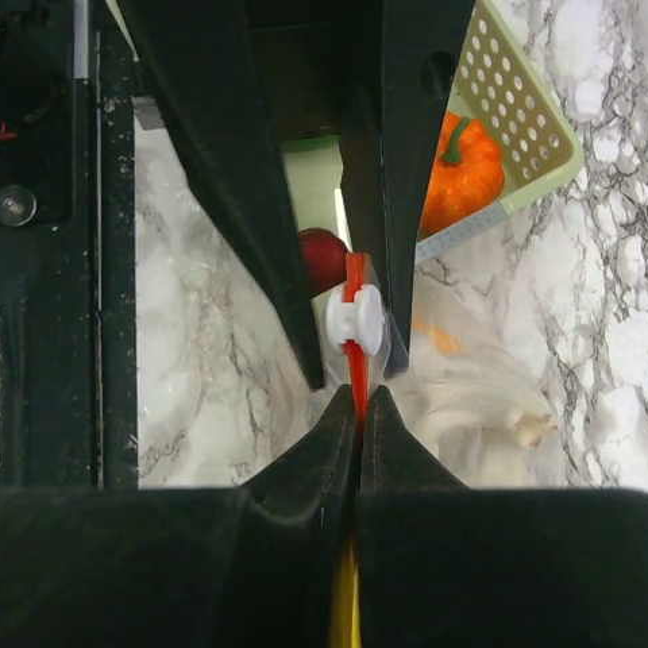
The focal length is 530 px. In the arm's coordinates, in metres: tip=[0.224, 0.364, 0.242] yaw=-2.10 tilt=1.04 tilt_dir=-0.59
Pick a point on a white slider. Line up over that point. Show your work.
White slider: at (357, 319)
Where the gripper would land: (350, 409)
Gap right in the image ≈ -0.004 m
Gap up in the image ≈ 0.016 m
Image right, in the arm's axes = (cos(yaw), sin(yaw)) = (cos(-2.10), sin(-2.10)) = (-0.505, -0.863)
Image up, in the arm's axes = (-sin(yaw), cos(yaw)) = (0.863, -0.505)
Move = gap right · image right + gap up · image up = -0.004 · (-0.505, -0.863) + 0.016 · (0.863, -0.505) = (0.016, -0.005) m
Target = tip + move = (0.224, 0.364) + (0.016, -0.005) = (0.240, 0.359) m
Length of the move = √(0.016² + (-0.005)²) = 0.017 m
Lined up before moving (within 0.02 m)? 0.017 < 0.02, so yes
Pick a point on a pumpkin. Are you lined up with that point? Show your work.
Pumpkin: at (463, 169)
Where the gripper would land: (350, 409)
Gap right in the image ≈ 0.072 m
Gap up in the image ≈ 0.151 m
Image right, in the arm's axes = (cos(yaw), sin(yaw)) = (cos(-2.10), sin(-2.10)) = (-0.505, -0.863)
Image up, in the arm's axes = (-sin(yaw), cos(yaw)) = (0.863, -0.505)
Move = gap right · image right + gap up · image up = 0.072 · (-0.505, -0.863) + 0.151 · (0.863, -0.505) = (0.094, -0.138) m
Target = tip + move = (0.224, 0.364) + (0.094, -0.138) = (0.318, 0.226) m
Length of the move = √(0.094² + (-0.138)²) = 0.167 m
Lined up (within 0.02 m)? 0.167 ≥ 0.02, so no
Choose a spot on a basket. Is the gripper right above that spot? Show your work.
Basket: at (527, 115)
Where the gripper would land: (350, 409)
Gap right in the image ≈ 0.113 m
Gap up in the image ≈ 0.184 m
Image right, in the arm's axes = (cos(yaw), sin(yaw)) = (cos(-2.10), sin(-2.10)) = (-0.505, -0.863)
Image up, in the arm's axes = (-sin(yaw), cos(yaw)) = (0.863, -0.505)
Move = gap right · image right + gap up · image up = 0.113 · (-0.505, -0.863) + 0.184 · (0.863, -0.505) = (0.102, -0.190) m
Target = tip + move = (0.224, 0.364) + (0.102, -0.190) = (0.326, 0.174) m
Length of the move = √(0.102² + (-0.190)²) = 0.216 m
Lined up (within 0.02 m)? 0.216 ≥ 0.02, so no
